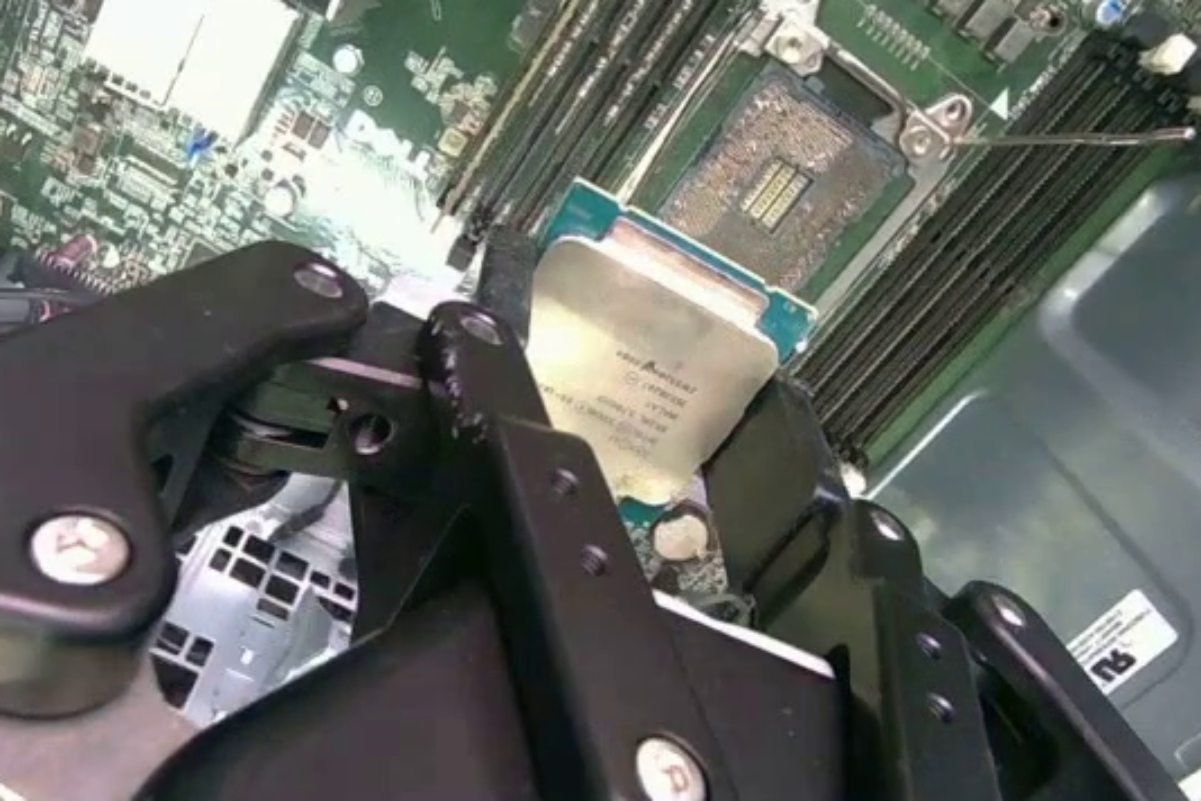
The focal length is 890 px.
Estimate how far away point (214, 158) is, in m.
0.258
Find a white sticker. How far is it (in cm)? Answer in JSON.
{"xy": [1132, 633], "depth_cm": 19.8}
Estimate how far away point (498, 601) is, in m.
0.078
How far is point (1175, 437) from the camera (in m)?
0.216
